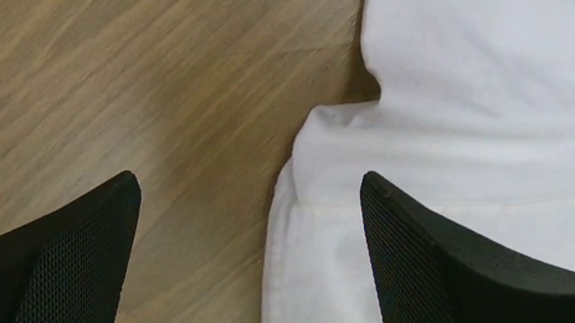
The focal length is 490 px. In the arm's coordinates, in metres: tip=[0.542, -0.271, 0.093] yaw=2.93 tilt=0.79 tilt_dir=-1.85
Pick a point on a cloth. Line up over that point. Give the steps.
Cloth: pixel (511, 36)
Spot straight below the gripper: (242, 150)
Gap right in the image: about 0.119 m
Gap up in the image: about 0.050 m
Image right, in the arm's axes = (cos(yaw), sin(yaw)) = (cos(2.93), sin(2.93)) = (-0.978, 0.210)
Image up, in the arm's axes = (-sin(yaw), cos(yaw)) = (-0.210, -0.978)
Move = gap right * image right + gap up * image up = 0.119 * (-0.978, 0.210) + 0.050 * (-0.210, -0.978) = (-0.127, -0.024) m
Target = tip + move = (0.542, -0.271) + (-0.127, -0.024) = (0.415, -0.295) m
Length of the move = sqrt((-0.127)^2 + (-0.024)^2) = 0.129 m
Lined up to begin with (within 0.02 m)? 0.129 >= 0.02, so no
